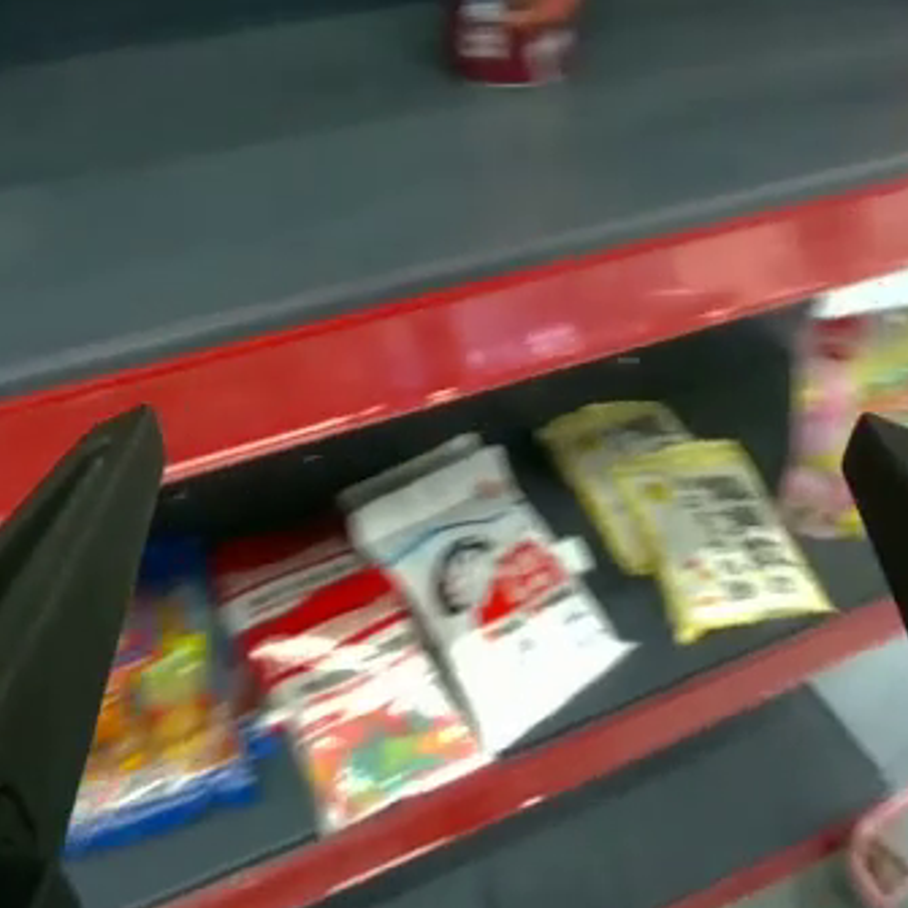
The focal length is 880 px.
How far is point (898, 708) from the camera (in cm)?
108.4
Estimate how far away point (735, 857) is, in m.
0.905
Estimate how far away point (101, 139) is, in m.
0.404
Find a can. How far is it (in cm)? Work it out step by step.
Pixel: (513, 14)
Edges: (448, 32), (575, 32)
Apparent span = 575 - 448 = 127 px
Real span ~ 6.3 cm
Distance from the camera = focal length * real span / apparent span = 880 * 6.3 / 127 = 43.7 cm
